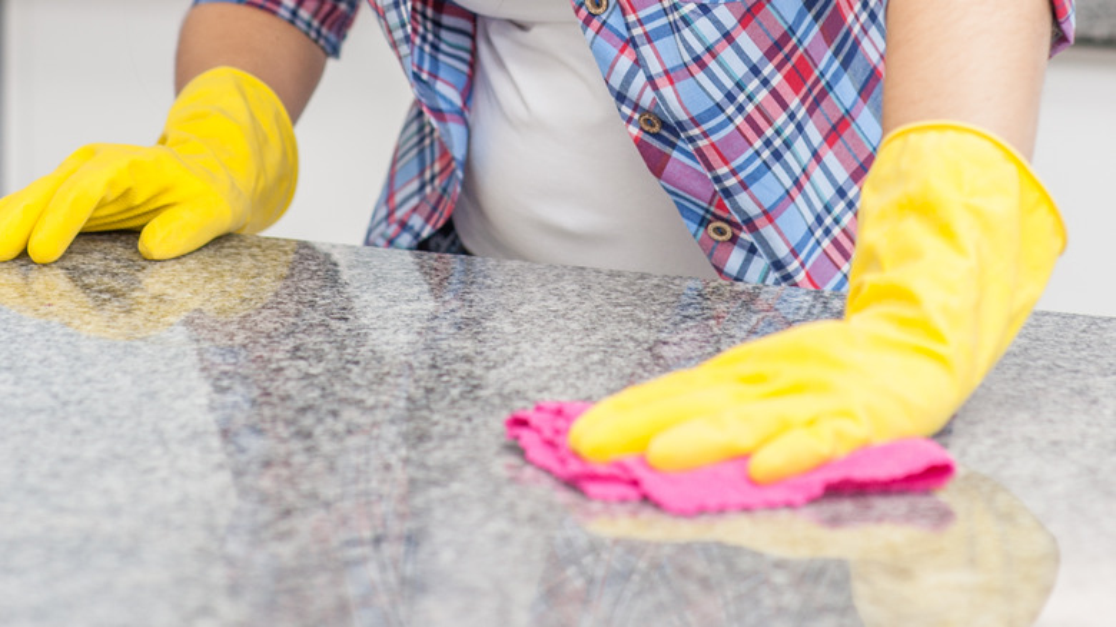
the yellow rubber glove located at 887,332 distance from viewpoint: 34.4in
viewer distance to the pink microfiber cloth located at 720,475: 30.6in
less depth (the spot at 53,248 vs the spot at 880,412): The spot at 880,412
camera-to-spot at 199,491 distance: 29.7in
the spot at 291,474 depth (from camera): 30.5in
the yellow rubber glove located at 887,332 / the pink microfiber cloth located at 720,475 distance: 5.7in
